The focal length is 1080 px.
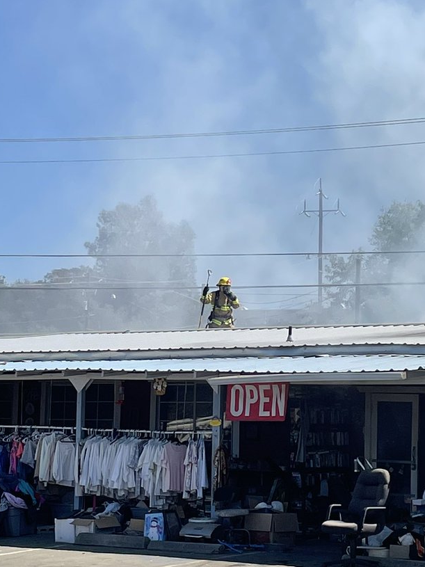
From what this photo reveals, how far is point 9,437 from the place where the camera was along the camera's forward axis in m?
19.5

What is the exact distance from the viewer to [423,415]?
18.4 metres

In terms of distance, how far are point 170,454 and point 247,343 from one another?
3.16 meters

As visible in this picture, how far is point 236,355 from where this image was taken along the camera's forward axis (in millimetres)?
18172

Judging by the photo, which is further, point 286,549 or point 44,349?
point 44,349

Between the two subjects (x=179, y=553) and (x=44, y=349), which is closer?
(x=179, y=553)

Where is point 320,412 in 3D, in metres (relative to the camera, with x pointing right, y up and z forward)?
(1.91, -2.29, 19.09)

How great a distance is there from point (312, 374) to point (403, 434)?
13.9 ft

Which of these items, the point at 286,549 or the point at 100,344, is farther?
the point at 100,344

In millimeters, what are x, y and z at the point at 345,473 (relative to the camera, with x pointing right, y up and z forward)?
(2317, -3313, 18824)

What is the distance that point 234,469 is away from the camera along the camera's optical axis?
1834cm

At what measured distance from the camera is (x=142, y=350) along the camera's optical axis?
64.4 feet

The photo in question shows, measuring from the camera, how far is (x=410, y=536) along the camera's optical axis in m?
14.0

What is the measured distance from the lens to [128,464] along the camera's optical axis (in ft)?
56.9

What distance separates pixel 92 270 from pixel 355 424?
5799 cm

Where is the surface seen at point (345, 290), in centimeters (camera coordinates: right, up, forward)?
(803, -42, 6532)

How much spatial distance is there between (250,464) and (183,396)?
251cm

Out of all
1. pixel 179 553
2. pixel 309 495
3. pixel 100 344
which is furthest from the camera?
pixel 100 344

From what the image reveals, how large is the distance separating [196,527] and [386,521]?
2921 mm

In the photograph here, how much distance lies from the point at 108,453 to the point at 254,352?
9.56ft

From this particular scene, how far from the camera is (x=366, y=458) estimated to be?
17.2 metres

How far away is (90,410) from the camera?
2195cm

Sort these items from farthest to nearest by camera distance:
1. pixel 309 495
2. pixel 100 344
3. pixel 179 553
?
pixel 100 344 > pixel 309 495 > pixel 179 553
